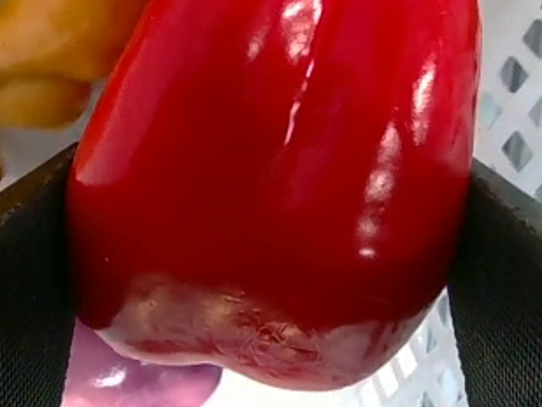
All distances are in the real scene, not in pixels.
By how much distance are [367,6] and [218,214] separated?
40 mm

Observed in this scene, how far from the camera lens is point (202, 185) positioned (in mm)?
109

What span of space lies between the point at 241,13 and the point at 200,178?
0.027m

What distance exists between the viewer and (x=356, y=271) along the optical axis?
0.371 feet

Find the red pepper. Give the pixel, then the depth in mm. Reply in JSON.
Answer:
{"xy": [276, 104], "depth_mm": 103}

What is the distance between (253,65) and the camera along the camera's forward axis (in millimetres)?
100

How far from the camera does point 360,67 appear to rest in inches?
3.98

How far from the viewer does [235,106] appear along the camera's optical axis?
0.338 ft

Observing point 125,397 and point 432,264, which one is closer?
point 432,264

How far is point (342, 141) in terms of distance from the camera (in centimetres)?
10.5

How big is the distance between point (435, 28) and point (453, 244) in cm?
4.1

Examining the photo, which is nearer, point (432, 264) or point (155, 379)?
point (432, 264)

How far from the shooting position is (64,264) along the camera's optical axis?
128mm

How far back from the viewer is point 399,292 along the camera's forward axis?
0.118 m

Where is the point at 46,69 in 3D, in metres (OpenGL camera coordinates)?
(-0.049, 0.030, -0.145)

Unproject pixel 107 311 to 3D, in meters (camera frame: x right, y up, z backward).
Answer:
(-0.030, -0.019, -0.126)

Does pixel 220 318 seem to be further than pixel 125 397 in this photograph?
No

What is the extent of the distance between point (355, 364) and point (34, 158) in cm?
10.7
